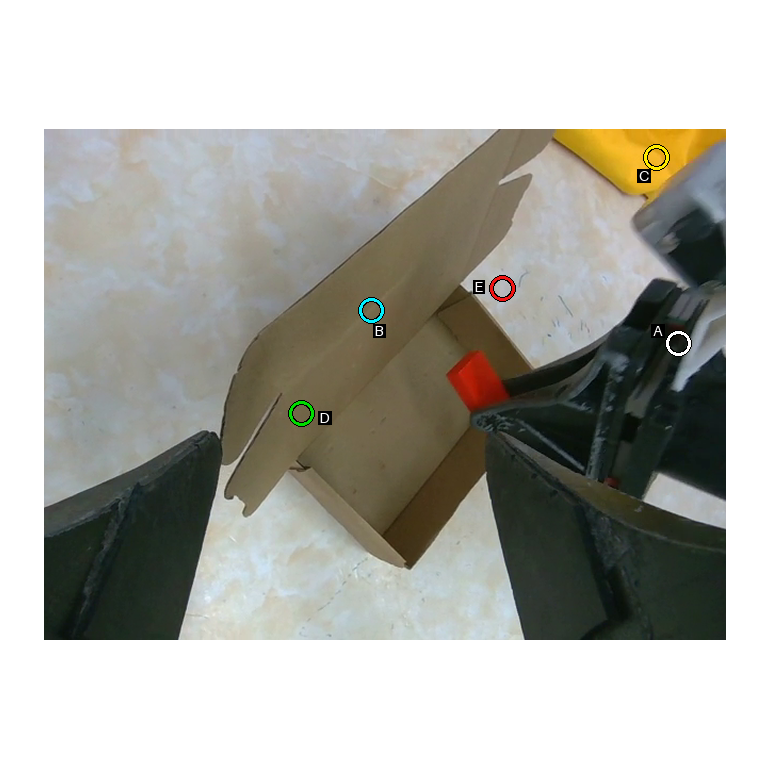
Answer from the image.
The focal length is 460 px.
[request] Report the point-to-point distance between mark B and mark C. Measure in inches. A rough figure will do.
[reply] 17 inches
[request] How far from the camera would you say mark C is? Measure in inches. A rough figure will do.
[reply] 19 inches
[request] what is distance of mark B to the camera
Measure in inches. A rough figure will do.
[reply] 9 inches
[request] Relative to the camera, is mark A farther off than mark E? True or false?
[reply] false
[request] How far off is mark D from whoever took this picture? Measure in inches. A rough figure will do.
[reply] 9 inches
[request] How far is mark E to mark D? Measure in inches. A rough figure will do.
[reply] 10 inches
